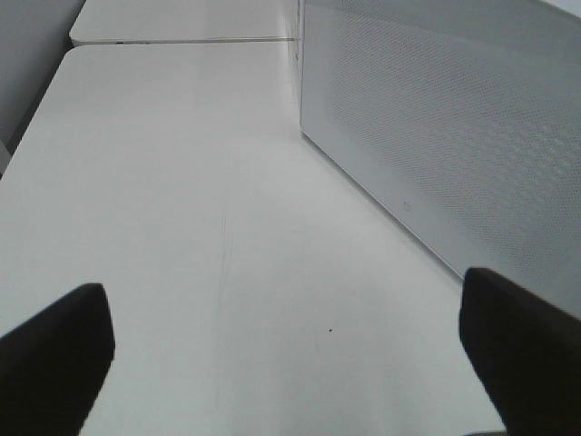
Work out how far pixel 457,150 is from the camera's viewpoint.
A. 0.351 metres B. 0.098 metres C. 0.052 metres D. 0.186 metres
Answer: A. 0.351 metres
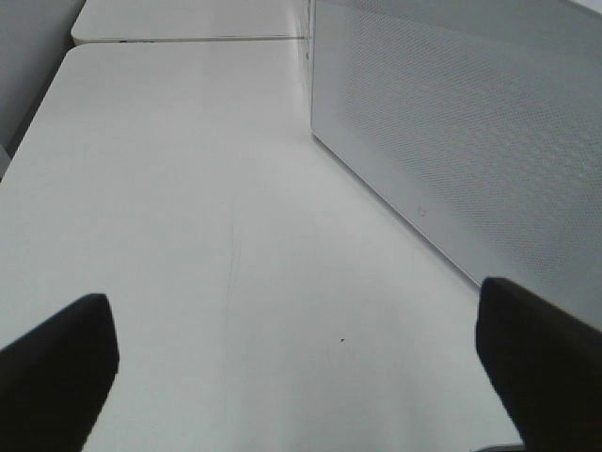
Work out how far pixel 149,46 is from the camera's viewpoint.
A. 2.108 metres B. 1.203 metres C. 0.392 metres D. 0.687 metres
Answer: D. 0.687 metres
